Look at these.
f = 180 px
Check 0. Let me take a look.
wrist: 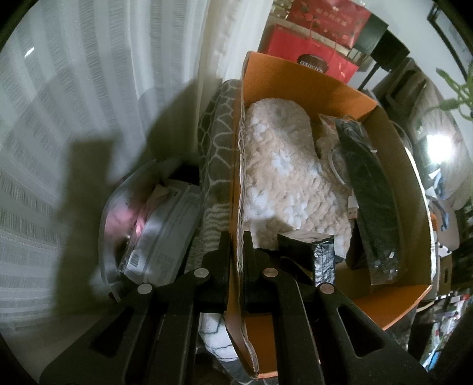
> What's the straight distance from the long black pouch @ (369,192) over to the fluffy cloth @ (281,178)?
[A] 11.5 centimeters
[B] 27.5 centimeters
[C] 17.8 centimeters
[A] 11.5 centimeters
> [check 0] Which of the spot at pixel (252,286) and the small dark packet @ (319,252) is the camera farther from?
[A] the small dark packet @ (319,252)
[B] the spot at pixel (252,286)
[A] the small dark packet @ (319,252)
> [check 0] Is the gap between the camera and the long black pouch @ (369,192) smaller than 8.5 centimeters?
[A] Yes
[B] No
[B] No
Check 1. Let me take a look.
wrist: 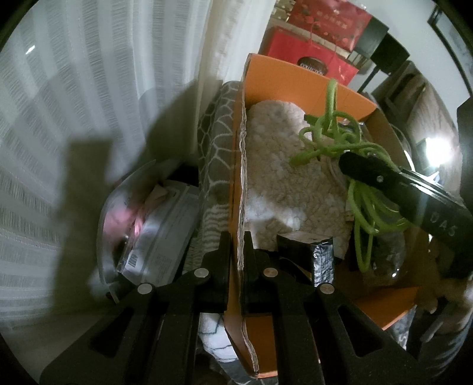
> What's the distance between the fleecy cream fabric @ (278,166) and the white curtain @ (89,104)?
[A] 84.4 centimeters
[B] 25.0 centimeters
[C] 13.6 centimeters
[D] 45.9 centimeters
[B] 25.0 centimeters
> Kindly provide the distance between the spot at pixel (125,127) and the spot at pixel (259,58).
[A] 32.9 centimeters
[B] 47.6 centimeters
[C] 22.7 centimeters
[C] 22.7 centimeters
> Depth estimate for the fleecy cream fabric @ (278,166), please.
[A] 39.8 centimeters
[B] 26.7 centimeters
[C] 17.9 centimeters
[C] 17.9 centimeters
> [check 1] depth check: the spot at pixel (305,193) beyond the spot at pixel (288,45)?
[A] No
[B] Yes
[A] No
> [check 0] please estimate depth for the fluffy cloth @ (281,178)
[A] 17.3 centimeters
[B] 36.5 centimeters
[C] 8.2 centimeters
[A] 17.3 centimeters
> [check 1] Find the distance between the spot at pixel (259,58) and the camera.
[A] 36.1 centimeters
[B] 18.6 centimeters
[B] 18.6 centimeters
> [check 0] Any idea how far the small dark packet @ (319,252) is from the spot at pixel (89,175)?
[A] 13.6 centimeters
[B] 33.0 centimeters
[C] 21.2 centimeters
[B] 33.0 centimeters
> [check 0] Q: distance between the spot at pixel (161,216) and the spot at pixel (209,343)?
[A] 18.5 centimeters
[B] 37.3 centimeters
[B] 37.3 centimeters
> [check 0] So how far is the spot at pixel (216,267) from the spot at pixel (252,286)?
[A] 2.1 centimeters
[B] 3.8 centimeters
[A] 2.1 centimeters
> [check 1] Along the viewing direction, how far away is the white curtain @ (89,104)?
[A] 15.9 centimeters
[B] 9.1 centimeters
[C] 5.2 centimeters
[A] 15.9 centimeters
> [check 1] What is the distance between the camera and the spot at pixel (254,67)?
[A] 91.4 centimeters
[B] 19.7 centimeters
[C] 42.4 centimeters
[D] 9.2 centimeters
[B] 19.7 centimeters
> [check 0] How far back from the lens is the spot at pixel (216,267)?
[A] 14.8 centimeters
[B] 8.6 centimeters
[B] 8.6 centimeters
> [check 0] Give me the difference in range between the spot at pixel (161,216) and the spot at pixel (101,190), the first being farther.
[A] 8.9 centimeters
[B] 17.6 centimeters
[B] 17.6 centimeters
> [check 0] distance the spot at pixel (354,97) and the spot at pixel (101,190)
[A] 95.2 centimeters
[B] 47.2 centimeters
[B] 47.2 centimeters
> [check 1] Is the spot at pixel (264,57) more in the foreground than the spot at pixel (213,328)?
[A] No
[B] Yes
[A] No
